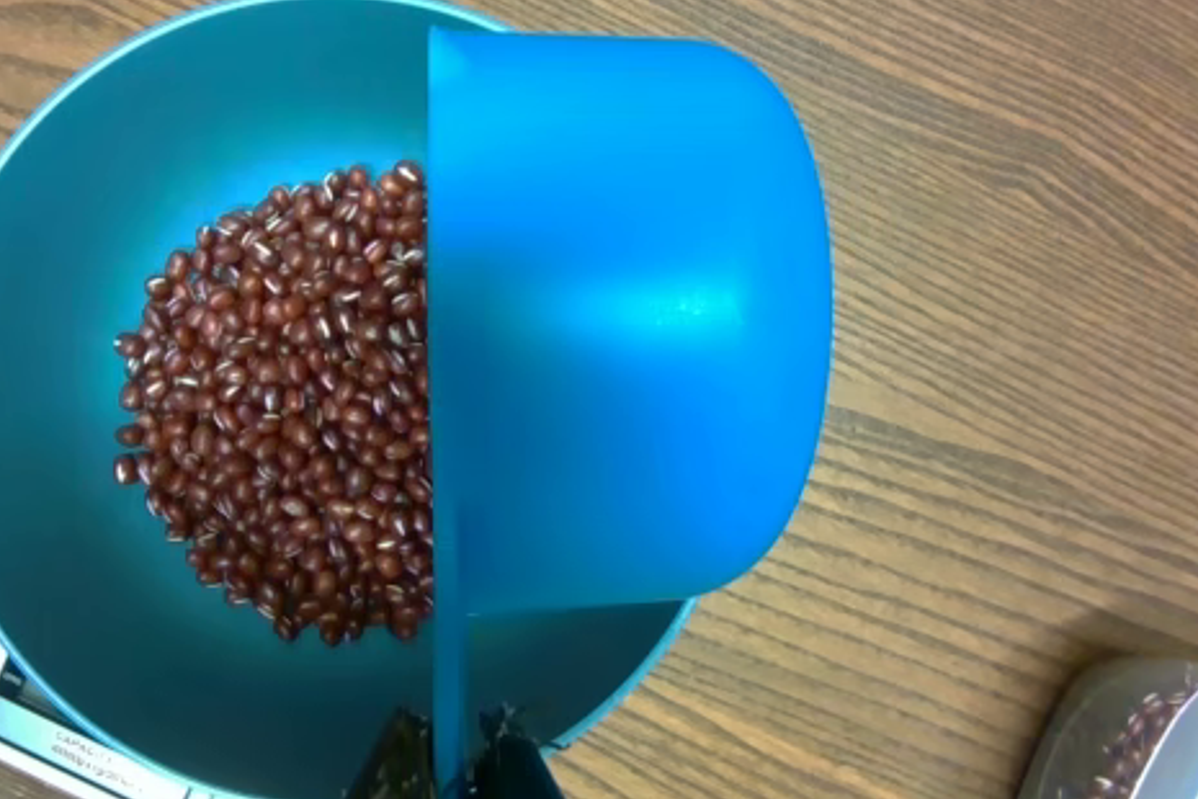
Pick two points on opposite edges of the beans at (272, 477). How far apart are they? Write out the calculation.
Actual size ≈ 11.4 cm
Edges: (267, 197), (276, 632)
Size in pixels = √((276 − 267)² + (632 − 197)²) = 435 px
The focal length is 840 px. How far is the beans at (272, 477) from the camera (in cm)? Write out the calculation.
Depth = focal length × actual size ÷ size in pixels = 840 × 11.4 ÷ 435 = 22.0 cm
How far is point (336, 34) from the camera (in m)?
0.174
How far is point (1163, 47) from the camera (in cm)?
27.3
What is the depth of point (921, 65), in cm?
27.0
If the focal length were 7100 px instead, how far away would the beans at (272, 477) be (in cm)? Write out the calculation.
Depth = focal length × actual size ÷ size in pixels = 7100 × 11.4 ÷ 435 = 186.1 cm
